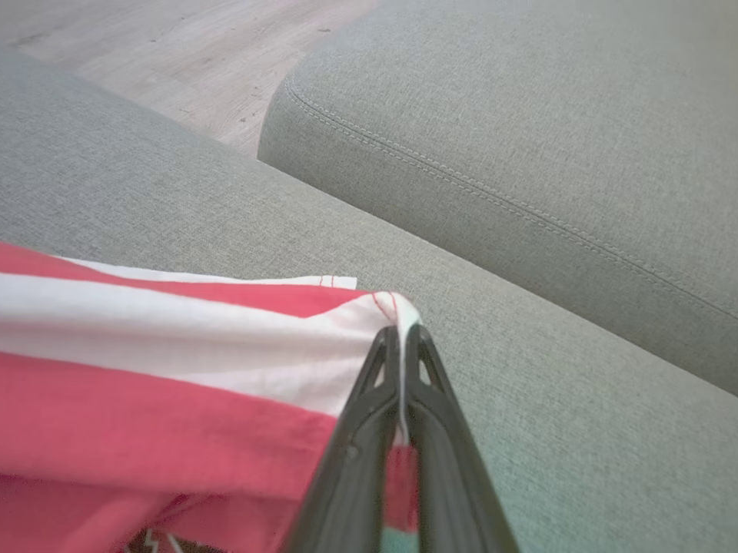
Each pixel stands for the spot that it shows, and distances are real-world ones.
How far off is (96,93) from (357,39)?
0.23 meters

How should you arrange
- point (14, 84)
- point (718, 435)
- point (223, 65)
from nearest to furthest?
1. point (718, 435)
2. point (14, 84)
3. point (223, 65)

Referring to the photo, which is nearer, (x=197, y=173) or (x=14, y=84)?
(x=197, y=173)

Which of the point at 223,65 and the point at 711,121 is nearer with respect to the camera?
the point at 711,121

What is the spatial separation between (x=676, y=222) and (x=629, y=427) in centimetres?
20.4

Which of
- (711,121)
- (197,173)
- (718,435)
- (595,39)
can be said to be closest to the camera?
(718,435)

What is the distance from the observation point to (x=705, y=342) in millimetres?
271

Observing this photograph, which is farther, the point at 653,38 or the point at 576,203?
the point at 653,38

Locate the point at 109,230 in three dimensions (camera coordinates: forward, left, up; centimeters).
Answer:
(19.6, 12.7, 2.2)

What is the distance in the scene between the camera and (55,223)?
193 millimetres

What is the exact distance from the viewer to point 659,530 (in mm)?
133

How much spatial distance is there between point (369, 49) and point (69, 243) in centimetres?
30.9

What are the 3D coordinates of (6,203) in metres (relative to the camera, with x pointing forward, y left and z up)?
(0.198, 0.180, 0.036)

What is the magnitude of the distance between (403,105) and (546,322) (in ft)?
0.75

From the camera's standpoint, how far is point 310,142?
354mm

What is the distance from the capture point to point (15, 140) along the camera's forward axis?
0.23 metres

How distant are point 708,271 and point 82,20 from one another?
4.695 feet

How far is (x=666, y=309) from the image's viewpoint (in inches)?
10.79

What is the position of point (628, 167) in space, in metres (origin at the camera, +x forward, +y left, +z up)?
(0.304, -0.215, 0.091)

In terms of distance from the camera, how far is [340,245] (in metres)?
0.21

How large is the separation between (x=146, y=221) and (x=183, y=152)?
0.215 feet

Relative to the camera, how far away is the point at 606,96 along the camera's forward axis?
35.0 centimetres

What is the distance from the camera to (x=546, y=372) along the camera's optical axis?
17.5 centimetres
